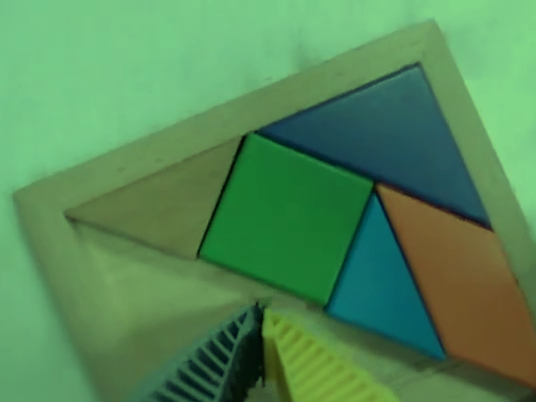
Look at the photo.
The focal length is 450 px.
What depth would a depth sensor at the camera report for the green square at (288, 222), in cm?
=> About 12cm
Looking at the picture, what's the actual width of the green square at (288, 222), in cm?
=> About 4cm
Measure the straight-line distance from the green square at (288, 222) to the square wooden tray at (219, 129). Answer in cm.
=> About 3cm
